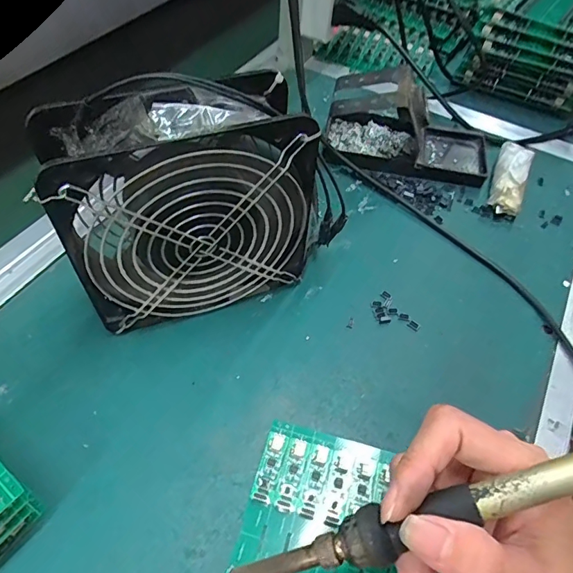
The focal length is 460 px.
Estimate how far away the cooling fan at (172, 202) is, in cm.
29.5
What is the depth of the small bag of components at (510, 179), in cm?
43.1
